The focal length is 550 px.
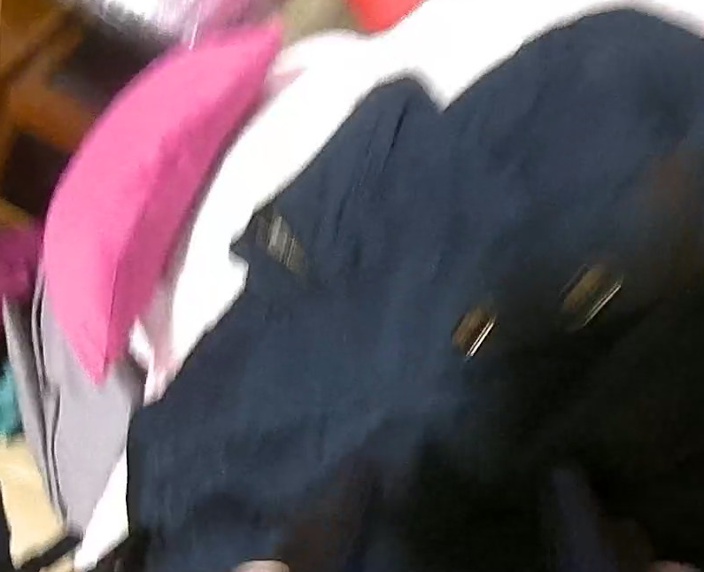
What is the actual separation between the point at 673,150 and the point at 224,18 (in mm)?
924

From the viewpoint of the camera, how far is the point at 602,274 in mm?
135

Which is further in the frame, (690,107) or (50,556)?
(50,556)

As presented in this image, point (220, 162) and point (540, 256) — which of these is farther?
point (220, 162)

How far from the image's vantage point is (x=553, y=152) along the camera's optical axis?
18.3cm

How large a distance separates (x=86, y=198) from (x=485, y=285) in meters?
0.52

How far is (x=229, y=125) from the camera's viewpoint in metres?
0.53

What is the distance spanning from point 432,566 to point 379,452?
0.04 meters

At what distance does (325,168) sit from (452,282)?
0.539 ft

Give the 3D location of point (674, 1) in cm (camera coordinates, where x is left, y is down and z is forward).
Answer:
(-16.9, -16.5, 23.5)

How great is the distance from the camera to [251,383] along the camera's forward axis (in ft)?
0.84

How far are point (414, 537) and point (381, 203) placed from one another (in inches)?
7.03

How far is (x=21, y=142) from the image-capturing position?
33.68 inches

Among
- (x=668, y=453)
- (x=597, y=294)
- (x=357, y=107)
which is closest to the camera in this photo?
(x=668, y=453)

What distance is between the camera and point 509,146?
0.21m

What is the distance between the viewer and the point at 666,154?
139 millimetres

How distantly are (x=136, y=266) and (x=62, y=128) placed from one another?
0.49m

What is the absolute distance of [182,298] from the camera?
618 mm

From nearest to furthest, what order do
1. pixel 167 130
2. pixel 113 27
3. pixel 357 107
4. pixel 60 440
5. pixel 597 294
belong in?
1. pixel 597 294
2. pixel 357 107
3. pixel 167 130
4. pixel 60 440
5. pixel 113 27

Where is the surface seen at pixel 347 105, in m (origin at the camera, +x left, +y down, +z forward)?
(0.009, -0.175, 0.513)

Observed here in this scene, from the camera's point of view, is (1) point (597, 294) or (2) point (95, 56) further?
(2) point (95, 56)

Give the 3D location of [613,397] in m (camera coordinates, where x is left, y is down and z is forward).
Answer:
(-0.062, 0.027, 0.118)

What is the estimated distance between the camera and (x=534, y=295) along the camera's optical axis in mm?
152
